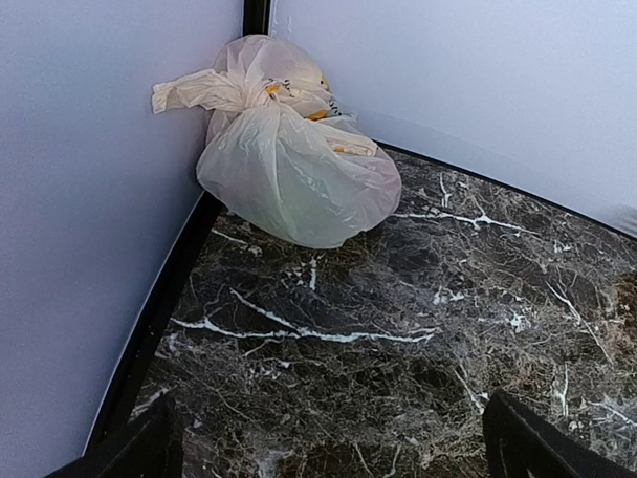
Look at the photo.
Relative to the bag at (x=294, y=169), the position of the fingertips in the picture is lower.
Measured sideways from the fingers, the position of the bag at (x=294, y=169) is 1.3in to the left.
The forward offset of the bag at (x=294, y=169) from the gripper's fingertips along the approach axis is 10.7in.
